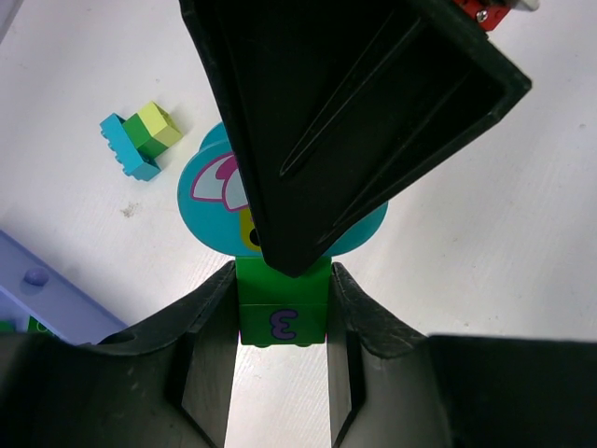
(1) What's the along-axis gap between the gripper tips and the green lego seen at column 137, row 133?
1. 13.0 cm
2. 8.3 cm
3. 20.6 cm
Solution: 3
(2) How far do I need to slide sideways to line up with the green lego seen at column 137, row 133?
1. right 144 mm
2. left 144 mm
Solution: 2
